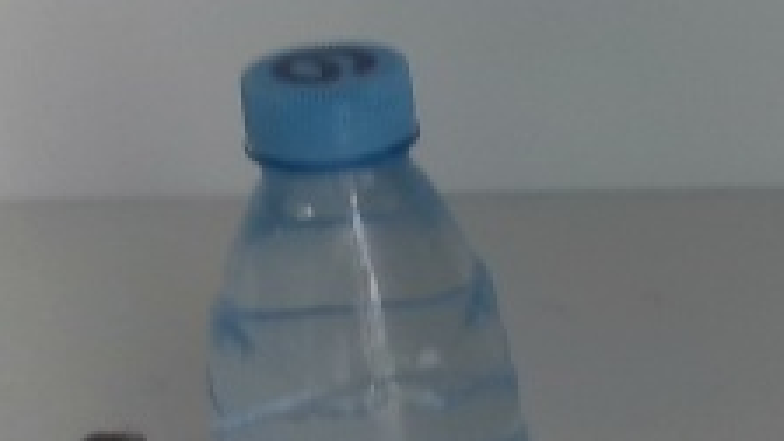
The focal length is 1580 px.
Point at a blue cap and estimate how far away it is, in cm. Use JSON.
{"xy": [330, 96], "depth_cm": 30.1}
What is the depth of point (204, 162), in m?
0.642
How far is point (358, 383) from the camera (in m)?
0.301
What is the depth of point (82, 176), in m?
0.647
